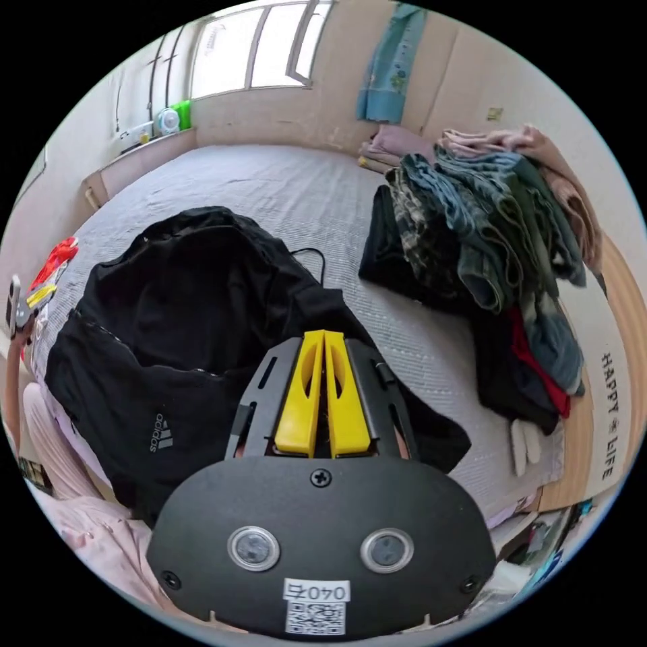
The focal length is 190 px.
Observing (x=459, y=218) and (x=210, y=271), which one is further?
(x=210, y=271)

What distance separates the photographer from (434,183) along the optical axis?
252 mm

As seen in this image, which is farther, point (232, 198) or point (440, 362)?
point (232, 198)

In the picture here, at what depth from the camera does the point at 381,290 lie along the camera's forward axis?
38.4 centimetres

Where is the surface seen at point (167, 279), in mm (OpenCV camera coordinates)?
(-284, -92, 267)

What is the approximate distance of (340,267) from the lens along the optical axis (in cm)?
39.4

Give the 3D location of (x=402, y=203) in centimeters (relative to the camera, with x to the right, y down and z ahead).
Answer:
(17.8, -28.6, 35.0)

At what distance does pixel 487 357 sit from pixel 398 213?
0.361 meters

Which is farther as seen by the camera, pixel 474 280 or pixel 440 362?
pixel 440 362

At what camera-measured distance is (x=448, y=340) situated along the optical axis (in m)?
0.351

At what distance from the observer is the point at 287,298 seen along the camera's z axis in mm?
303

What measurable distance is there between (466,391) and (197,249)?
570mm

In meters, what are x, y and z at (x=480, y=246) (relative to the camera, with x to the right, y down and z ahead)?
(0.211, -0.112, 0.187)

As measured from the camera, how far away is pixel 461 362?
0.328 m

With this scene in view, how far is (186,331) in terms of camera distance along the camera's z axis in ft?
0.849

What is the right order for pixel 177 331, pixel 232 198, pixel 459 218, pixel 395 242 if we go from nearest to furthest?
pixel 459 218 < pixel 177 331 < pixel 395 242 < pixel 232 198

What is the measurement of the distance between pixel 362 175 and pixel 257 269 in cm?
98.7

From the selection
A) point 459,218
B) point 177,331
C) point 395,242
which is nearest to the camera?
point 459,218

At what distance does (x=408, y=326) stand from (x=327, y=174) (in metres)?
0.873

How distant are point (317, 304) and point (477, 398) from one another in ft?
1.198

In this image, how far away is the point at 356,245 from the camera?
45.0 centimetres

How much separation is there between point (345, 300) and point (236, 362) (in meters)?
0.217

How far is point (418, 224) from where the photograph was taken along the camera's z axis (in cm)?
27.2
